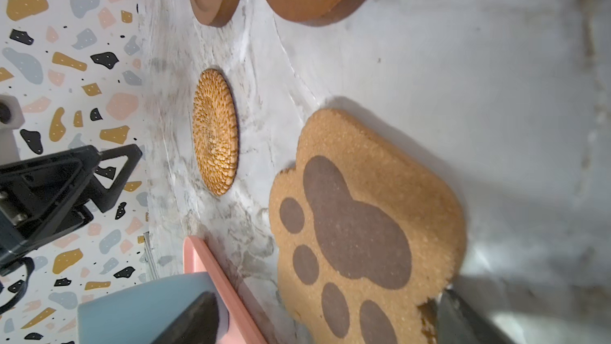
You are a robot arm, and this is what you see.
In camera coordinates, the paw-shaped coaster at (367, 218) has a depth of 114mm.
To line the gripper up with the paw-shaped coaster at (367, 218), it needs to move 16mm to the right.
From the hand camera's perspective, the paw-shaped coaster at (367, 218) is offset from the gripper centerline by 13mm up.
